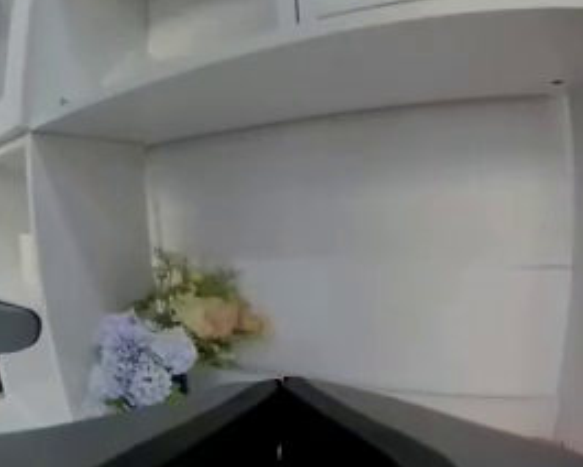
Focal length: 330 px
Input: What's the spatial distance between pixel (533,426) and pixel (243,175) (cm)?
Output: 59.2 centimeters.
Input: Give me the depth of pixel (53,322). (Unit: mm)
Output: 414 millimeters.
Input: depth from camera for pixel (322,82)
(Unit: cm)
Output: 32.6 centimeters.
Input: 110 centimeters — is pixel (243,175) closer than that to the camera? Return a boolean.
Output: True
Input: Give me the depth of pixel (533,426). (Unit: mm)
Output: 385 millimeters.
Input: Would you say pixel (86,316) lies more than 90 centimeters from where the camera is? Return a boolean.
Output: False
